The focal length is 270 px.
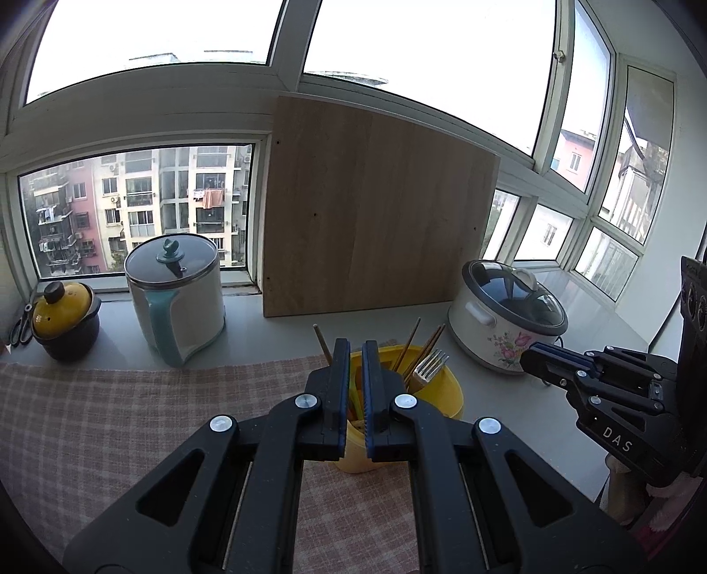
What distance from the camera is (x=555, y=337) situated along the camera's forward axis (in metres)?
0.418

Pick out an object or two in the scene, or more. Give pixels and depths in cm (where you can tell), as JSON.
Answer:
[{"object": "wooden board", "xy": [376, 212], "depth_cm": 51.5}, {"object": "window", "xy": [133, 208]}]

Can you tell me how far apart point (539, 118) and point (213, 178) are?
106.1cm

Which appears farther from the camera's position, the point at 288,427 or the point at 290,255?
the point at 290,255

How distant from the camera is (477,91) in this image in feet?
1.871

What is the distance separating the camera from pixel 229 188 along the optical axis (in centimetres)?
49.4

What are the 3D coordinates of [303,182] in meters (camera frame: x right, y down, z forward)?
(-0.086, -0.164, 0.437)

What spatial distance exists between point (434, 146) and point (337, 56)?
0.283m

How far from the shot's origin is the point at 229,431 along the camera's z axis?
0.201 ft

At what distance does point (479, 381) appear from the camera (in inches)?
18.52

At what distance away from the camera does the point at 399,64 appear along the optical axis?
0.470m

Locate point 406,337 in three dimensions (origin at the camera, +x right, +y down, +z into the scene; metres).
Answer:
(0.108, 0.122, 0.550)

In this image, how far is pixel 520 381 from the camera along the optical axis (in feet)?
1.587

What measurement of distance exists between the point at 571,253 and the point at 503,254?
2.422 ft

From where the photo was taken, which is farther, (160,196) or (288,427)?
(160,196)

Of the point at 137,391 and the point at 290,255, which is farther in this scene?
the point at 290,255

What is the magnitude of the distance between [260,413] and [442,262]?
1.698ft

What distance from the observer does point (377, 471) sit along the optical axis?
0.293m
